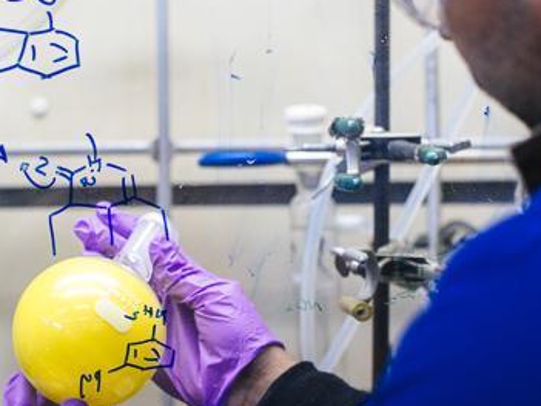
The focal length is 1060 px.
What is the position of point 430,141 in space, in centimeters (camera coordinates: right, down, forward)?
(19, -7, 132)

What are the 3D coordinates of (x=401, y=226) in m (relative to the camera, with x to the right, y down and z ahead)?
(0.19, 0.03, 1.58)

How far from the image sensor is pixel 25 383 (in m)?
1.17

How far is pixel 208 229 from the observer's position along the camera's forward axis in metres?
1.26

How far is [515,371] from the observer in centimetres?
48

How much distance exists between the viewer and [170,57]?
4.45 ft

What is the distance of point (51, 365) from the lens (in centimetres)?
109

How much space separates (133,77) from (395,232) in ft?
1.49

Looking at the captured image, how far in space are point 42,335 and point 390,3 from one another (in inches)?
22.5

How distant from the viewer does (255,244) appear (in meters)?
1.26

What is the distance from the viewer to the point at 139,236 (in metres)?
1.19

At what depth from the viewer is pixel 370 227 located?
1.58 metres

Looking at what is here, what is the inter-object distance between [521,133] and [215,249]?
518mm

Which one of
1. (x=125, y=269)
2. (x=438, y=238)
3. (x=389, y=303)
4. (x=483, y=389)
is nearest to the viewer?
(x=483, y=389)

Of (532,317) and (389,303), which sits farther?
(389,303)

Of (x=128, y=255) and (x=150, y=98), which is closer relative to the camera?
(x=128, y=255)

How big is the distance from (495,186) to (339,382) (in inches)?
13.5

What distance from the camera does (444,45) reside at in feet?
5.53

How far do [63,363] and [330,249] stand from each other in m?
0.42

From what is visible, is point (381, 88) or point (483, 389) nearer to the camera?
point (483, 389)

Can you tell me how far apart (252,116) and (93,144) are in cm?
19

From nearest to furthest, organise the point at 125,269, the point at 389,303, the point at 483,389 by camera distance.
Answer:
the point at 483,389
the point at 125,269
the point at 389,303

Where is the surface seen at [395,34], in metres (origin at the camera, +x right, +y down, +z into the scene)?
(0.17, -0.23, 1.50)
